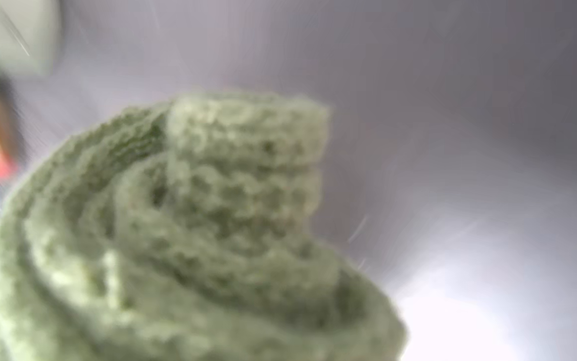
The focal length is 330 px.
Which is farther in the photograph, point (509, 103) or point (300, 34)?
point (300, 34)

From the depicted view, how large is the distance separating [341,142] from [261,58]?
2.05 inches

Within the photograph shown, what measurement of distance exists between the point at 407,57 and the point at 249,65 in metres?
0.07

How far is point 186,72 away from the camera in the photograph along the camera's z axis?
0.18 metres

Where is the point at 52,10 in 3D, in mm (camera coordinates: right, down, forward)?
(-161, -110, 199)

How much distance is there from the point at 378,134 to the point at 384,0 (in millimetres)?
45

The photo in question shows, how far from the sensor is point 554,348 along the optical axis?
0.14m

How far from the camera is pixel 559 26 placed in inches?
4.60

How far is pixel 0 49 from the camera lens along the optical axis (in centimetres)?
17.9

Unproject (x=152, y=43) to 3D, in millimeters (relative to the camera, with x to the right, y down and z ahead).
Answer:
(-80, -75, 183)

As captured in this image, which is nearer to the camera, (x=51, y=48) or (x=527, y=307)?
(x=527, y=307)

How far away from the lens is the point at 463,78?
0.13 m

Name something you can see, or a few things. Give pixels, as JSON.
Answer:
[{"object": "scarf", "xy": [201, 287]}]

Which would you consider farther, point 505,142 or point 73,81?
point 73,81

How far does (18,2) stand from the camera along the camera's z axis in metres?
0.18

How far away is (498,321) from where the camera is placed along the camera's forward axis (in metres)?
0.14

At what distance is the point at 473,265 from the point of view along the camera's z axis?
14.2 centimetres
